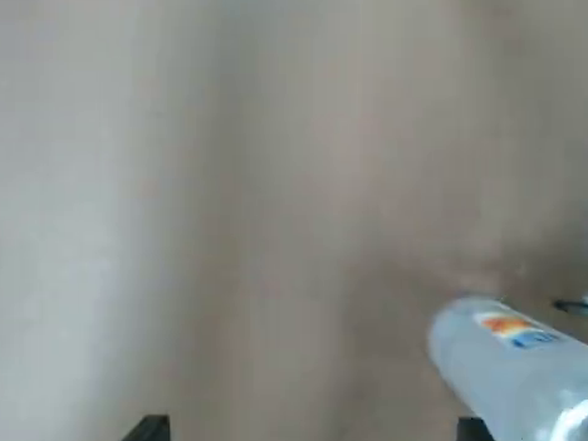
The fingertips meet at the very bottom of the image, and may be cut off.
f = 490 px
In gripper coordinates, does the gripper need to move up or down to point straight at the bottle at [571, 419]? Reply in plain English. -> To aim directly at the bottle at [571, 419], the end effector must shift, in its own frame, down.
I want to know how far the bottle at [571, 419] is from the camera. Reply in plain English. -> Seen from the camera, the bottle at [571, 419] lies at a depth of 27.0 centimetres.
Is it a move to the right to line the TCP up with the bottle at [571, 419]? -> yes
